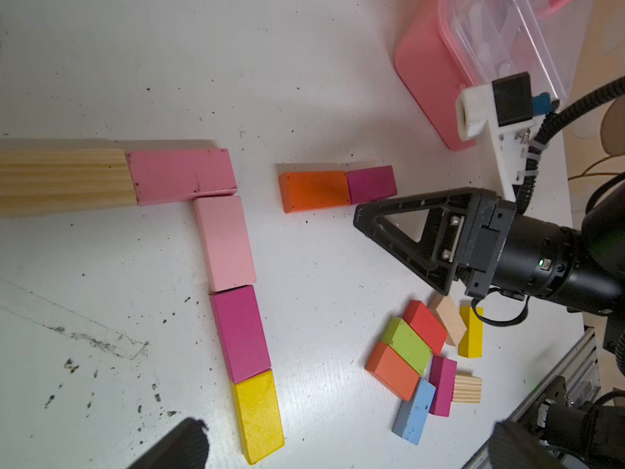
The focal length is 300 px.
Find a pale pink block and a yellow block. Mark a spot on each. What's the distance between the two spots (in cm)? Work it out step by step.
Pale pink block: pixel (220, 214), depth ≈ 20.7 cm
Yellow block: pixel (255, 397), depth ≈ 21.9 cm
Gap in the image plane ≈ 12.6 cm
Depth gap = 21.9 − 20.7 = 1.2 cm
Total distance = √(gap in the image plane² + depth gap²) = √(12.6² + 1.2²) = 12.7 cm
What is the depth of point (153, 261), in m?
0.196
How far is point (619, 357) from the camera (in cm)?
21.1
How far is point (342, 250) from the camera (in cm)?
28.2
